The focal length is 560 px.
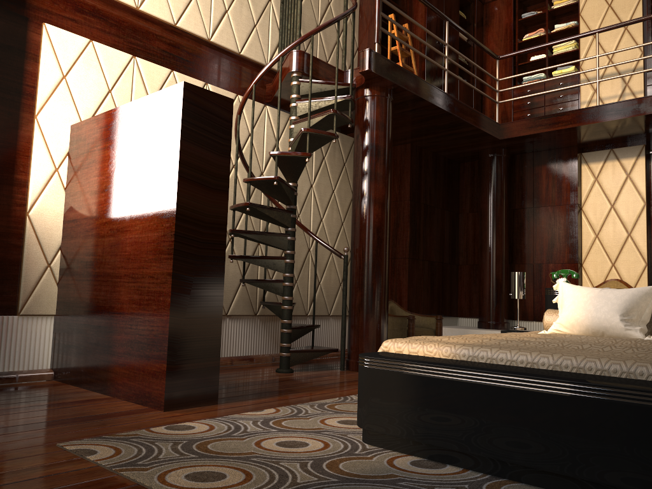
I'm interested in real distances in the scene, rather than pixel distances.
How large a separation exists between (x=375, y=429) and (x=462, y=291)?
4.75 m

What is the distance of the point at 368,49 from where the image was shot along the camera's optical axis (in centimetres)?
413

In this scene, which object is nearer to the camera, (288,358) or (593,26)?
(288,358)

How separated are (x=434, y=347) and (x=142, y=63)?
2.92 m

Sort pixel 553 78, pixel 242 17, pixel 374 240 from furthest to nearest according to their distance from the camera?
pixel 553 78 > pixel 242 17 > pixel 374 240

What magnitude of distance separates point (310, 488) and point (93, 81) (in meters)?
3.06

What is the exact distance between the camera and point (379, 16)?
4.29m

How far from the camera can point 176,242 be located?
2.64 meters

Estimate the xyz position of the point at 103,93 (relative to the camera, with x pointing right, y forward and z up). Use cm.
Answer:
(-145, 368, 98)

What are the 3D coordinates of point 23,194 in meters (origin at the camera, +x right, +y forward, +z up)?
(-1.78, 3.33, 0.29)

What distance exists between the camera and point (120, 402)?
2752 millimetres

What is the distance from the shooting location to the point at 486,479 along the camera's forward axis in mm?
1711

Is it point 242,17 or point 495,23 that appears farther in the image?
point 495,23

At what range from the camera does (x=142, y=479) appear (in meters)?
1.60

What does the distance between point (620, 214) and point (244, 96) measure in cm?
392

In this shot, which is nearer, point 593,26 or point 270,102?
point 270,102

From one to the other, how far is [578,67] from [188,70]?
4.46 meters

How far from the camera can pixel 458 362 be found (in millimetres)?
1992

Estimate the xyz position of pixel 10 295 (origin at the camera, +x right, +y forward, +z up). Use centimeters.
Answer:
(-182, 325, -29)

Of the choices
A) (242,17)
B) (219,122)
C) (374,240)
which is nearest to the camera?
(219,122)

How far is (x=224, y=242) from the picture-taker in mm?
2852

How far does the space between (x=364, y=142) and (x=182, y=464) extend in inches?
123

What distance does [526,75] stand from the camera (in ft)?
22.2
